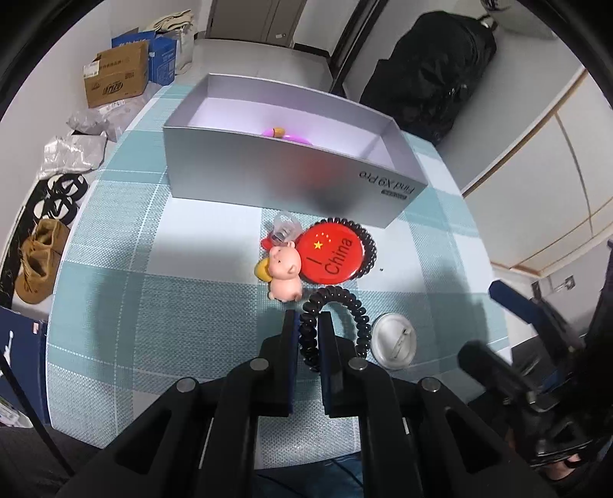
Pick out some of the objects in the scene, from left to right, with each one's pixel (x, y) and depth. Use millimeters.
1. silver box: [248, 141]; 117 mm
2. yellow toy: [261, 272]; 142 mm
3. pink pig figurine: [284, 267]; 135 mm
4. red round badge: [330, 253]; 147 mm

